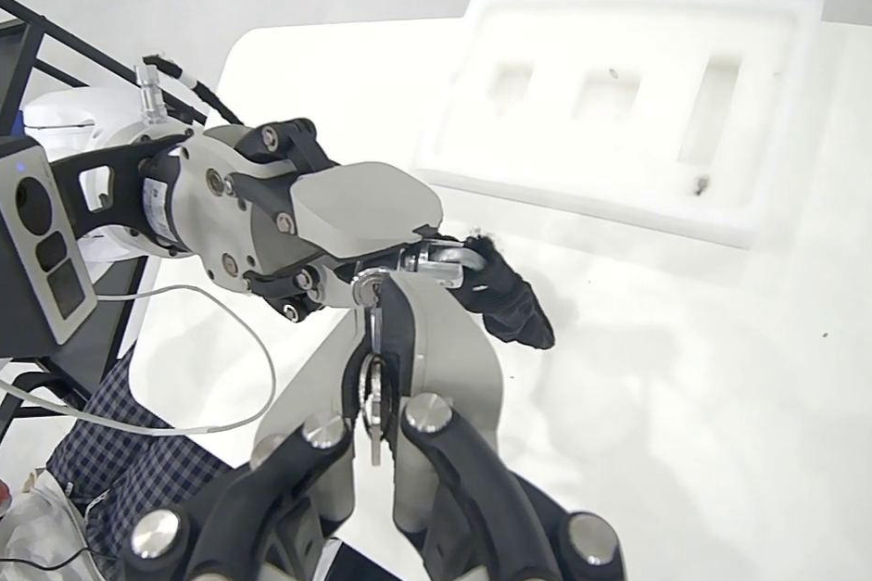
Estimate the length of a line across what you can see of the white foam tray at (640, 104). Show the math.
Real size ≈ 29.5 cm
Edge pixels: (461, 55), (787, 122)
Size in pixels = √((787 − 461)² + (122 − 55)²) = 333 px
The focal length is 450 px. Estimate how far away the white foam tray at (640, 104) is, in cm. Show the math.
Distance = focal length × real size / size in pixels = 450 × 29.5 / 333 = 39.9 cm
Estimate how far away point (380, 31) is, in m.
0.547
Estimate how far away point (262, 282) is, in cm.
19.5
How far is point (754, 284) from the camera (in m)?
0.343
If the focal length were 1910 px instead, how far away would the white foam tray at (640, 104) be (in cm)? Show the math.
Distance = focal length × real size / size in pixels = 1910 × 29.5 / 333 = 169.2 cm
